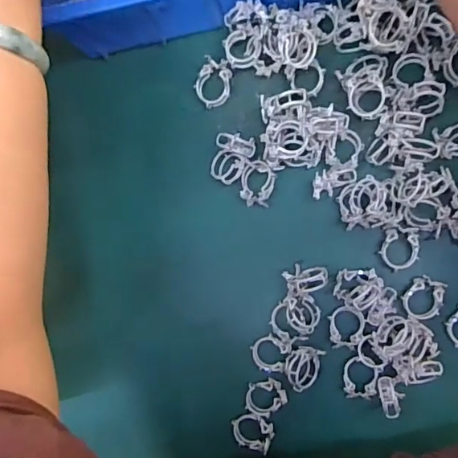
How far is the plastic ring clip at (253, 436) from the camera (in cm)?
33.8
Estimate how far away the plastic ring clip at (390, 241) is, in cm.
32.1
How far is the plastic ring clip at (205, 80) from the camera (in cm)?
33.3
